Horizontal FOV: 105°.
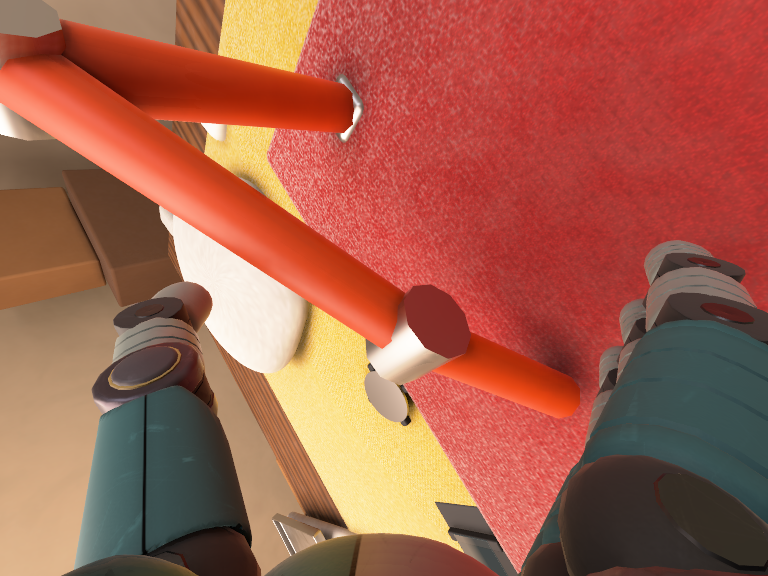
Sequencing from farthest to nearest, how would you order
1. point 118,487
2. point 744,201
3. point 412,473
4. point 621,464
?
point 412,473 > point 744,201 > point 118,487 > point 621,464

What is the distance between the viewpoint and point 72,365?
5.654 ft

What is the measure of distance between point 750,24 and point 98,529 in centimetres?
34.0

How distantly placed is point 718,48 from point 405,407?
489mm

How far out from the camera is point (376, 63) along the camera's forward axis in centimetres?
30.3

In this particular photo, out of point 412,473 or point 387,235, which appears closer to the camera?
point 387,235

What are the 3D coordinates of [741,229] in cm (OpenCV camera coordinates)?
(21.8, -3.6, 17.8)

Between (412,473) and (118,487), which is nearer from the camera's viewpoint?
(118,487)

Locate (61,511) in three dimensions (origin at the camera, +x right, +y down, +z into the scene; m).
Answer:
(-1.627, 1.127, 1.472)

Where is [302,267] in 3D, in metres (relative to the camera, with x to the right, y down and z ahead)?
(-0.050, -0.013, 0.181)

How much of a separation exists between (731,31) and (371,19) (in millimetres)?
273

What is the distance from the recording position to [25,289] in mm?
1444

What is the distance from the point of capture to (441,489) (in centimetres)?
52.3

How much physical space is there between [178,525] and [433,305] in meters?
0.161

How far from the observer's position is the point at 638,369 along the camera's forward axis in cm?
7.7

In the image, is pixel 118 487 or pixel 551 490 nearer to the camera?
pixel 118 487

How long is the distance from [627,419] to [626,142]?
0.719 feet

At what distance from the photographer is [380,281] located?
0.198 metres

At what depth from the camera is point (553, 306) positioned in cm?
26.4

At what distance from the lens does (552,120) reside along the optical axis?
222 mm

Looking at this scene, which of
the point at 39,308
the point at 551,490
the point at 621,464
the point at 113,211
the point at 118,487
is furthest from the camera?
the point at 39,308

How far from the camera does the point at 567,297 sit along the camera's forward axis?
0.254m

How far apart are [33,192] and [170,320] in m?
2.260
